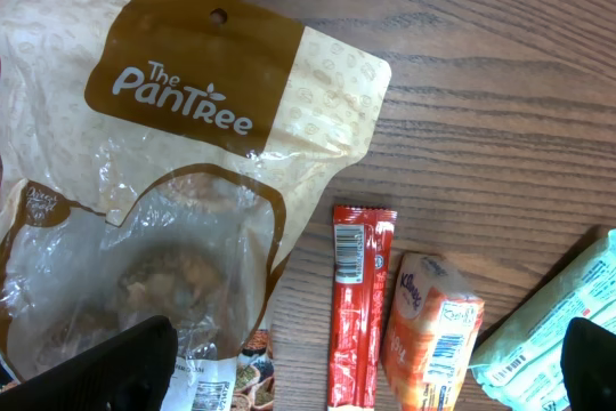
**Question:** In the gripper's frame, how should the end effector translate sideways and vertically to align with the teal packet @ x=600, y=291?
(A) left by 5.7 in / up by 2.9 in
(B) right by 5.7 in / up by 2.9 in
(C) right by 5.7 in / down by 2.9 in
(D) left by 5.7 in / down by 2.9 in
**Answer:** (C) right by 5.7 in / down by 2.9 in

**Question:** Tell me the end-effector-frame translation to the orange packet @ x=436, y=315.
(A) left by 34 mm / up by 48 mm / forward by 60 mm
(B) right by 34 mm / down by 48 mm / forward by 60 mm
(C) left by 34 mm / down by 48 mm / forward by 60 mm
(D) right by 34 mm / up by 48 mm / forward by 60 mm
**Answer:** (B) right by 34 mm / down by 48 mm / forward by 60 mm

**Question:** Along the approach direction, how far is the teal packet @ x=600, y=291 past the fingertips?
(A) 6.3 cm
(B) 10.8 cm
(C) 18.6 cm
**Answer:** (B) 10.8 cm

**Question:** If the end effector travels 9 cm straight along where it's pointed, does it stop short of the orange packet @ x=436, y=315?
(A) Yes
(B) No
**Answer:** (B) No

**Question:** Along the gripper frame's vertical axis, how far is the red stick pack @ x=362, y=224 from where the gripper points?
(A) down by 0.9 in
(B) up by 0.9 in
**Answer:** (A) down by 0.9 in

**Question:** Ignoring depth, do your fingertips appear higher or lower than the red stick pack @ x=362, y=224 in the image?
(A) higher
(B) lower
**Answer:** (B) lower

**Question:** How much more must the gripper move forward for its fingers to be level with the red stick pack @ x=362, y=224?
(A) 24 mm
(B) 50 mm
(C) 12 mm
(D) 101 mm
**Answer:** (D) 101 mm

